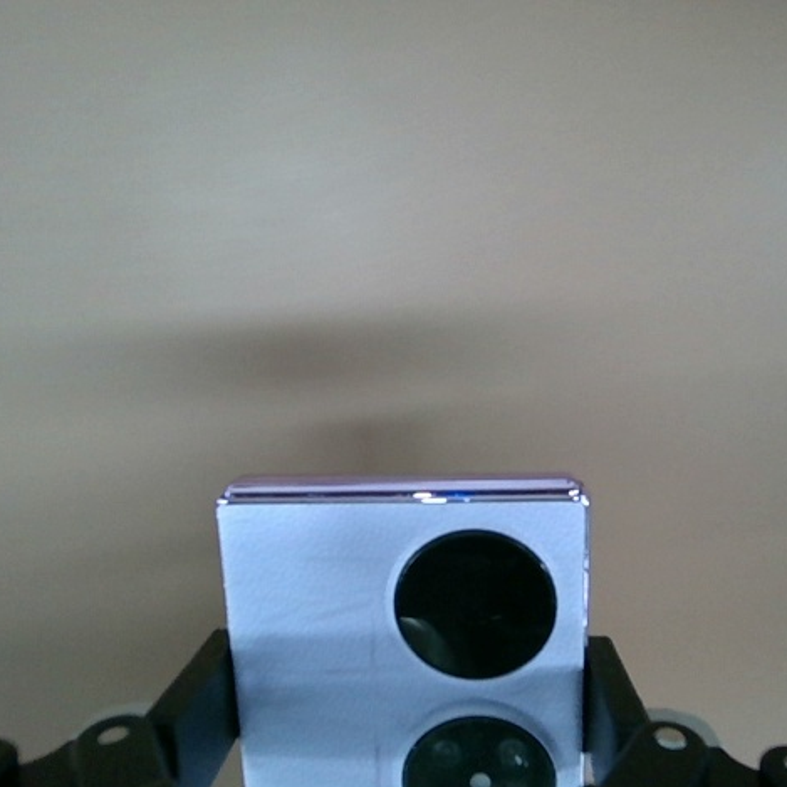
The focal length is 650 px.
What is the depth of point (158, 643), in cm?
30.2
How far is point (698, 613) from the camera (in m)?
0.367
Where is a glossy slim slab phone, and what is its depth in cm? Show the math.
Location: (408, 611)
Edge pixels: (232, 641), (584, 641)
Apparent size = 584 - 232 = 352 px
True size ≈ 7.2 cm
Distance = focal length · true size / apparent size = 650 · 7.2 / 352 = 13.3 cm
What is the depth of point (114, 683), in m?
0.301
